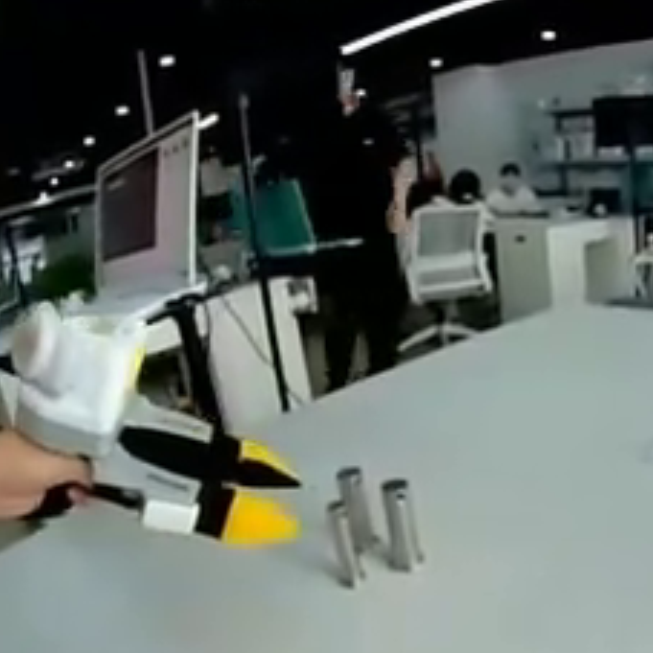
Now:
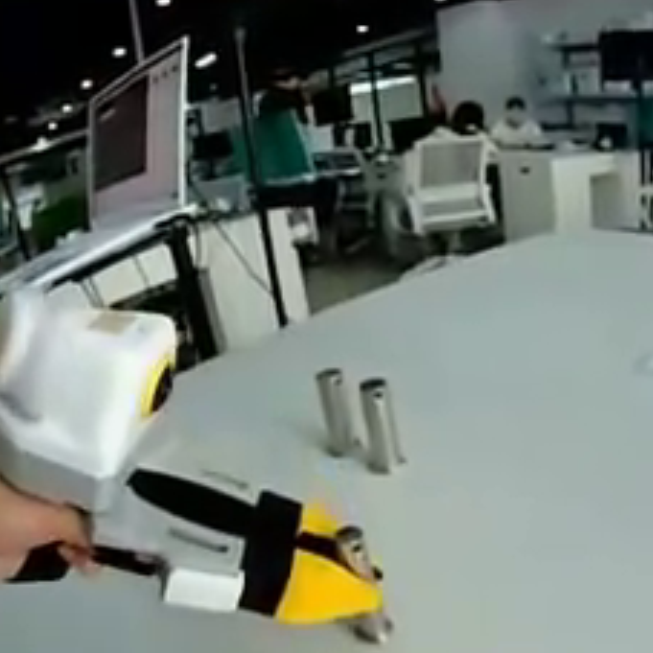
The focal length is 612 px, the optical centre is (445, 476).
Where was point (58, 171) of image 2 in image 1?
[59, 227]
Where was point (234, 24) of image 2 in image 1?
[237, 89]
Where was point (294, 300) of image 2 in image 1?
[295, 371]
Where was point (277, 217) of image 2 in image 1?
[278, 285]
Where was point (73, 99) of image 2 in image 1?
[76, 155]
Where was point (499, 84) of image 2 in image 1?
[493, 151]
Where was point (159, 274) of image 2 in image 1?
[162, 341]
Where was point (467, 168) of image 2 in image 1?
[464, 237]
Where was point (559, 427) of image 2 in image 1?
[571, 520]
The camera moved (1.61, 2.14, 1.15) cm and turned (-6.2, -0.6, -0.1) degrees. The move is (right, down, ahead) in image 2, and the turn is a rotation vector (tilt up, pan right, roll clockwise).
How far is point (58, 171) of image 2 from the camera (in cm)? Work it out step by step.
Match in image 1: (59, 227)
Lens distortion: too large to triangulate
Depth ≈ 401.4 cm
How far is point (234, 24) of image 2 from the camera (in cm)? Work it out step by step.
Match in image 1: (237, 89)
Lens distortion: too large to triangulate
Depth ≈ 151.9 cm
